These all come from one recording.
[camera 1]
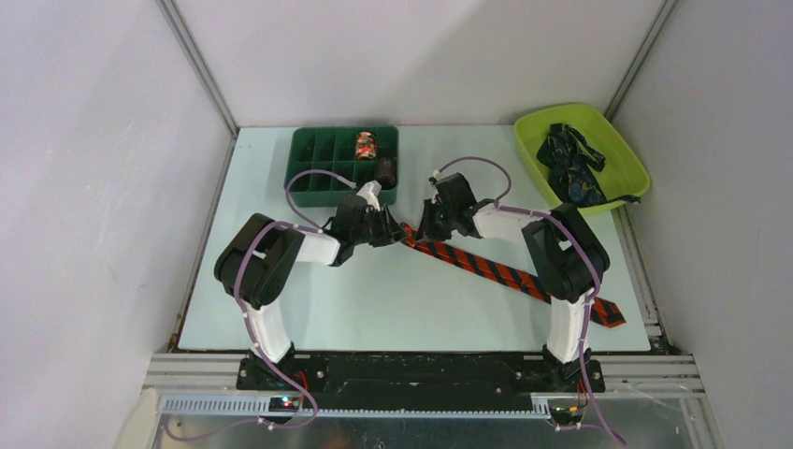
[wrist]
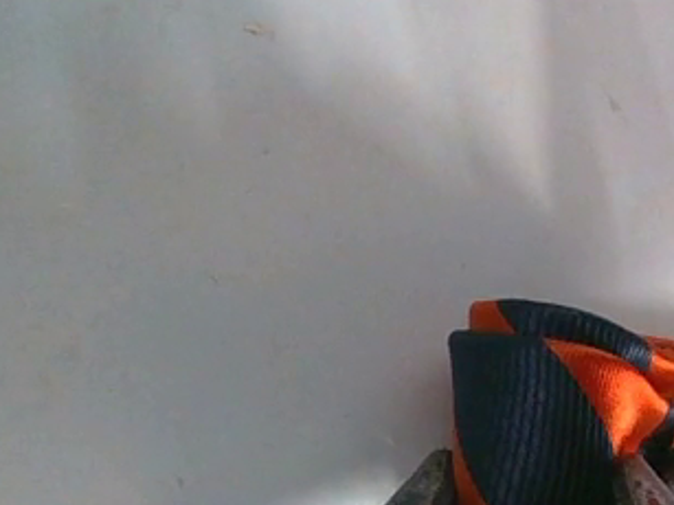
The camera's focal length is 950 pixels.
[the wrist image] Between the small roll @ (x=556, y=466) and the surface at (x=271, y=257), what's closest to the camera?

Of the surface at (x=271, y=257) and the small roll @ (x=556, y=466), the one nearer the lens is the small roll @ (x=556, y=466).

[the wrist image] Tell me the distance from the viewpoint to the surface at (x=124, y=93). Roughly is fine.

Seen from the camera, the surface at (x=124, y=93) lies at a depth of 14 cm.

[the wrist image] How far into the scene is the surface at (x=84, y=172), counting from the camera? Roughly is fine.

The camera is separated from the surface at (x=84, y=172) by 14 cm.

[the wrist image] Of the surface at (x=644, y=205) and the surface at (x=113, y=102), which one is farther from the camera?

Out of the surface at (x=113, y=102) and the surface at (x=644, y=205), the one further from the camera is the surface at (x=644, y=205).

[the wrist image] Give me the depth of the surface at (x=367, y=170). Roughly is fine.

The depth at the surface at (x=367, y=170) is 15 cm.

